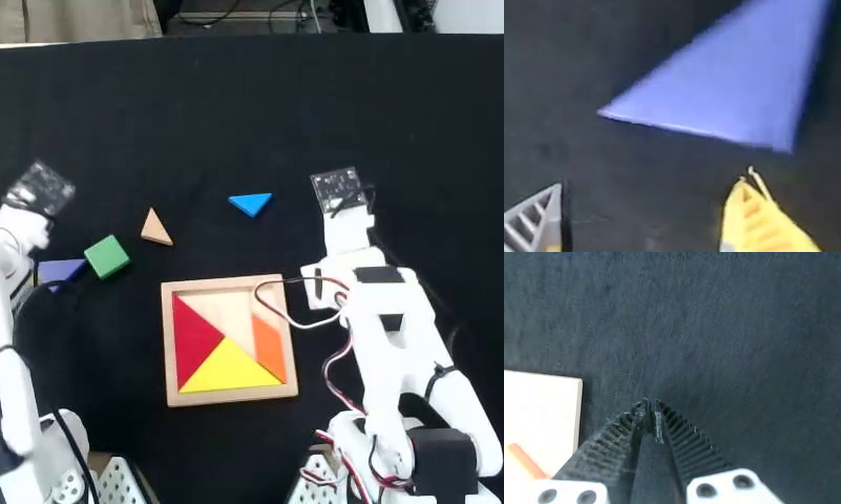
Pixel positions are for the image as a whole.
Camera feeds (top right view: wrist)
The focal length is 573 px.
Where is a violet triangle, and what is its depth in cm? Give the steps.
Position in the image: (738, 73)
Endpoints: (711, 26), (794, 137)
Span in pixels = sqrt((794 - 711)^2 + (137 - 26)^2) = 139 px
Physical span ≈ 3.5 cm
Distance = focal length * physical span / span in pixels = 573 * 3.5 / 139 = 14.4 cm
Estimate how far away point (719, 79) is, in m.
0.148
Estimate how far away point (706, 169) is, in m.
0.154
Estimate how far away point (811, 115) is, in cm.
14.2
